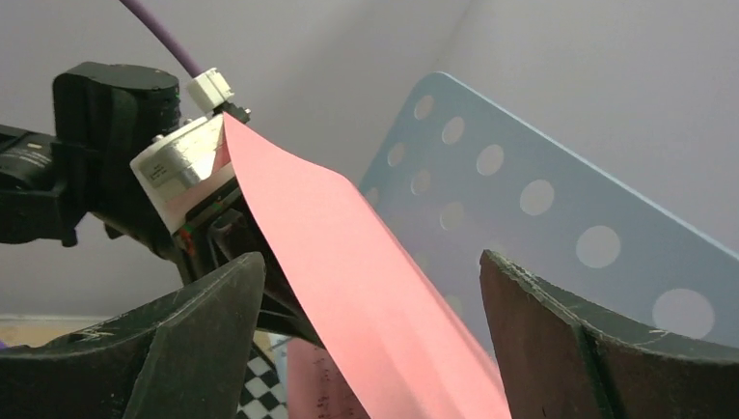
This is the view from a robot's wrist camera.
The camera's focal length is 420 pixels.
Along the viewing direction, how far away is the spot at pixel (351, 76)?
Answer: ~0.759 metres.
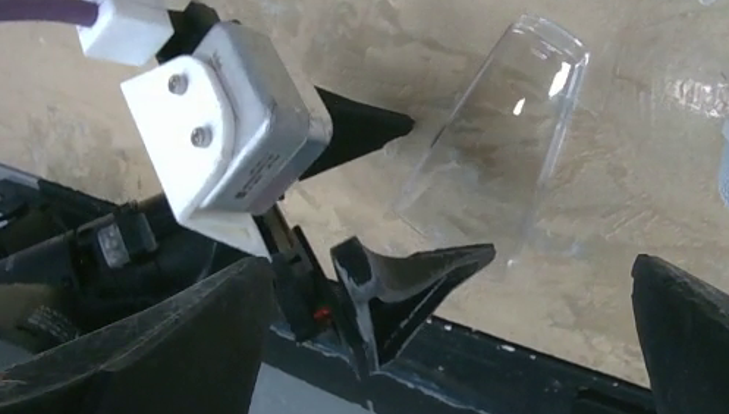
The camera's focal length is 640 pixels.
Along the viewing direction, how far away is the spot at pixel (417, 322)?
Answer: ~0.295 metres.
